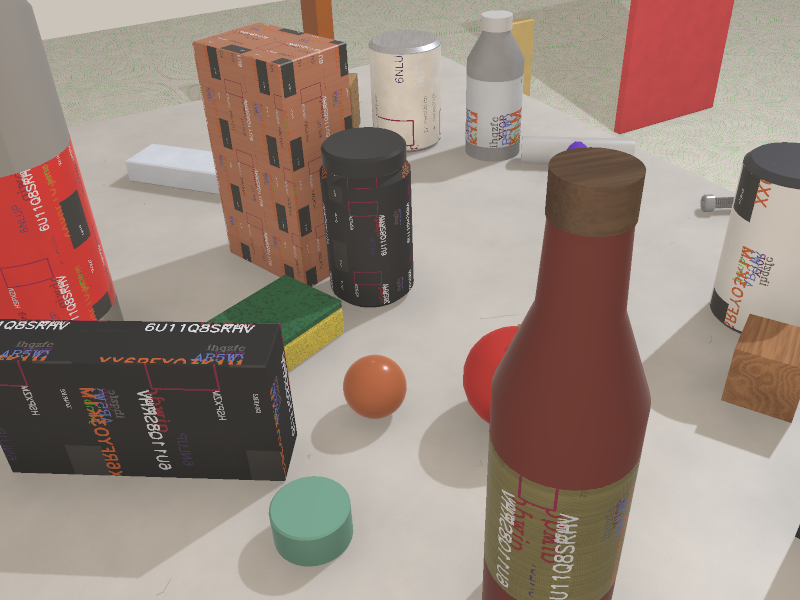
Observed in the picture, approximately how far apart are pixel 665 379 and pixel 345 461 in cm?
21.7

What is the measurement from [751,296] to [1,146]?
475 millimetres

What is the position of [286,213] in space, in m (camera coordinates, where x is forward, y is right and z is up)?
(0.577, -0.085, 0.065)

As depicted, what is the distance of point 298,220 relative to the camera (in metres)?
0.573

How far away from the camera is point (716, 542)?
1.314 feet

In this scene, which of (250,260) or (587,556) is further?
(250,260)

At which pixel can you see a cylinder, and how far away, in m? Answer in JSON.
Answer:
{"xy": [311, 521], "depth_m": 0.392}

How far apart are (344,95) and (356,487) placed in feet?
0.935

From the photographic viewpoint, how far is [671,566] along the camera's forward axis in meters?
0.389

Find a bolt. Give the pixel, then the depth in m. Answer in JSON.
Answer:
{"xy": [715, 202], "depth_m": 0.685}

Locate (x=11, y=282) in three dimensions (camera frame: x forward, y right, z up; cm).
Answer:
(46.7, -23.6, 1.1)

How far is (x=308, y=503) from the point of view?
1.318 ft

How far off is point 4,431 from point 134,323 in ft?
0.322

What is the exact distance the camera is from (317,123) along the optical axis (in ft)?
1.812

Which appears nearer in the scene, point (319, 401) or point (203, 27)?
point (319, 401)

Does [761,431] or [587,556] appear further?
[761,431]

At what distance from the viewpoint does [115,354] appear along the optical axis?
0.408 meters

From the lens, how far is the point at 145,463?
44.4 centimetres

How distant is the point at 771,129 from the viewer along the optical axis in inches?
118.84
